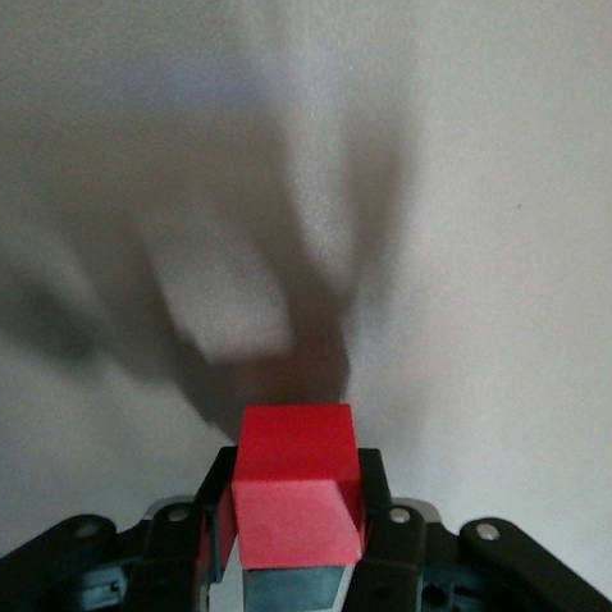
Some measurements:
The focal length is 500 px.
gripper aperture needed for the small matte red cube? 3.5cm
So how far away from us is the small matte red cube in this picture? 13.6cm
